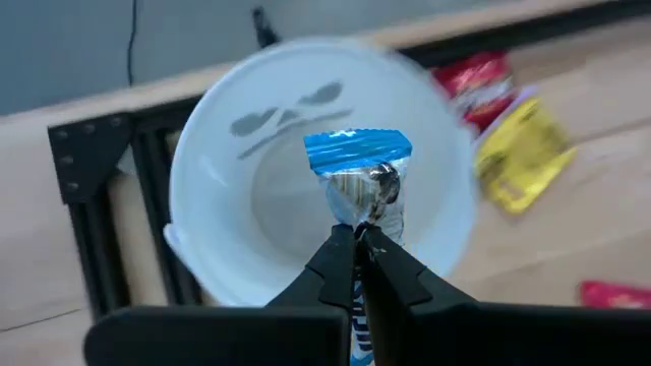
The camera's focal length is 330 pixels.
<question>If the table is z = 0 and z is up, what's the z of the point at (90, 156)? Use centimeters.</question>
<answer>2.0 centimeters.</answer>
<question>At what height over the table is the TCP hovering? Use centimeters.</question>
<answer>16.1 centimeters.</answer>
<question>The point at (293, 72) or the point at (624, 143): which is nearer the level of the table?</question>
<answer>The point at (624, 143).</answer>
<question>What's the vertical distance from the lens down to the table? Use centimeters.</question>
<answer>27.0 centimeters.</answer>
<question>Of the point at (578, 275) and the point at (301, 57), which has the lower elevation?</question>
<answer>The point at (578, 275).</answer>
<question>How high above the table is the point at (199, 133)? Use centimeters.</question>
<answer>10.9 centimeters.</answer>
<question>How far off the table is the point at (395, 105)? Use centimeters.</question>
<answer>9.5 centimeters.</answer>
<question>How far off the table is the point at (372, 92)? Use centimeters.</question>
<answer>9.5 centimeters.</answer>
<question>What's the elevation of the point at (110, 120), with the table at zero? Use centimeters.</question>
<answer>2.0 centimeters.</answer>
